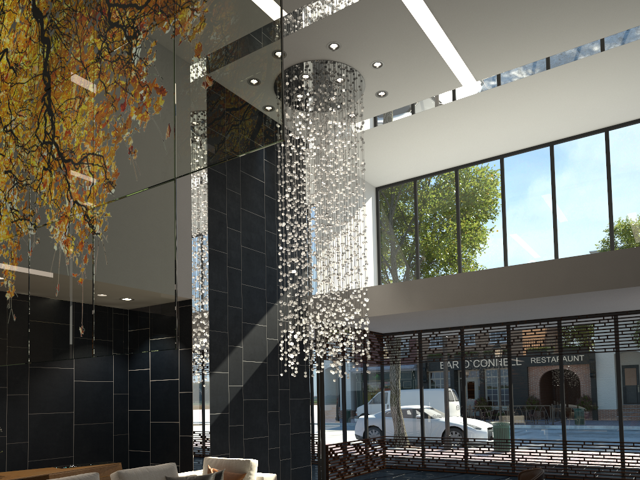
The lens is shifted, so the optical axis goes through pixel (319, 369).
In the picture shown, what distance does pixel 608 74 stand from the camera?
7554mm

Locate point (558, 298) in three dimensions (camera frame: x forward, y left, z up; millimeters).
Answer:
(7483, -3311, 986)

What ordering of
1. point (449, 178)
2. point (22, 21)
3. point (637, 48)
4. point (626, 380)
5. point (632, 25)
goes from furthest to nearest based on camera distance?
1. point (449, 178)
2. point (626, 380)
3. point (637, 48)
4. point (632, 25)
5. point (22, 21)

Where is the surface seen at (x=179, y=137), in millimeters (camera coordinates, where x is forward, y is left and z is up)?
(1777, 465, 766)

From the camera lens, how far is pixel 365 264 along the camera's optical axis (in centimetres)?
752

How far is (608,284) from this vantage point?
693 centimetres

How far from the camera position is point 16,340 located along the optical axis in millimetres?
2310

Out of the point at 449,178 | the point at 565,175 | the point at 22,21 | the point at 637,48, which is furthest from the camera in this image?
the point at 449,178

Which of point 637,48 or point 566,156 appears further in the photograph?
point 566,156

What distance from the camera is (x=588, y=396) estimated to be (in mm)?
9110

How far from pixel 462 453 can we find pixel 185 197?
6.74 m

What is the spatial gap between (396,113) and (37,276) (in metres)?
7.62

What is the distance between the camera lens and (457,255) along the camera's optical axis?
1046 centimetres

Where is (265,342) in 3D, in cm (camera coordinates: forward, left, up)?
(818, 83, 40)

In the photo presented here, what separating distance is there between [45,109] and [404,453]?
9487mm

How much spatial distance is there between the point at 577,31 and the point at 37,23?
265 inches

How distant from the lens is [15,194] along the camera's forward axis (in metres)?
2.36

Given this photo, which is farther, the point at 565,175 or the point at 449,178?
the point at 449,178

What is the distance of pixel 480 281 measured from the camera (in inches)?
309

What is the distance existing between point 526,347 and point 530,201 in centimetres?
265

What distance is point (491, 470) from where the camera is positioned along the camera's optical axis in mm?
9929

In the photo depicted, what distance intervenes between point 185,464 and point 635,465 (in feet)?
23.2

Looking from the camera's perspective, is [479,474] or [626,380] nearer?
[626,380]
